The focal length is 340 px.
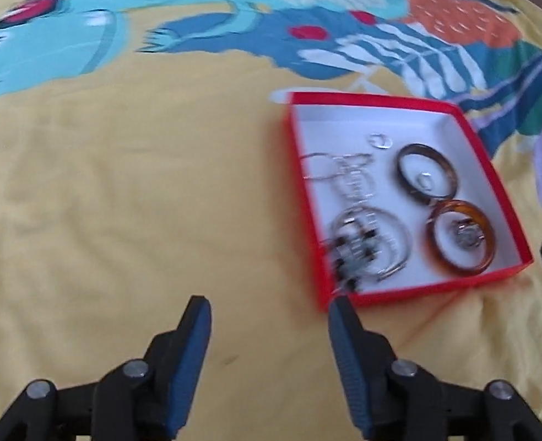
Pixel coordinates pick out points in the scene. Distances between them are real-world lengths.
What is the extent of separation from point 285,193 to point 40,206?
22.5cm

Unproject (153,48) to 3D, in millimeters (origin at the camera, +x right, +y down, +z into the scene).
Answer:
(-159, -232, 396)

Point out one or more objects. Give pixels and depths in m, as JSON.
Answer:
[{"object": "bed", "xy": [66, 198], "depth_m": 0.266}]

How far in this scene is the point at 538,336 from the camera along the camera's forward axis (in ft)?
0.76

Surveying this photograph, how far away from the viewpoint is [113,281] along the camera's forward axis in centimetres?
23.2

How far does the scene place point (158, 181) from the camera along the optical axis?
0.931 feet

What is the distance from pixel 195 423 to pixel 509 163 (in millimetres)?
426

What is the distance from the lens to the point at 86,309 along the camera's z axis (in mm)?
217

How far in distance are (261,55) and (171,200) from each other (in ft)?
0.78

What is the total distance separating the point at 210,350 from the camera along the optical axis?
0.21 meters

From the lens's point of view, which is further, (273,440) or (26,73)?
(26,73)

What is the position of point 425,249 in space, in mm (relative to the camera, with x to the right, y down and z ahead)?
(136, 26, 275)

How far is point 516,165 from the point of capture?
0.34m

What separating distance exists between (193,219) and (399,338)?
18.4 centimetres

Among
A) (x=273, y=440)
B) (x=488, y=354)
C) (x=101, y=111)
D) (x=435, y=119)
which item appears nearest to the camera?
(x=273, y=440)

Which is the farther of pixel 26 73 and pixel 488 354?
pixel 26 73

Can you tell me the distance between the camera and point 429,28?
20.04 inches

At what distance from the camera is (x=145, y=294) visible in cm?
23.0
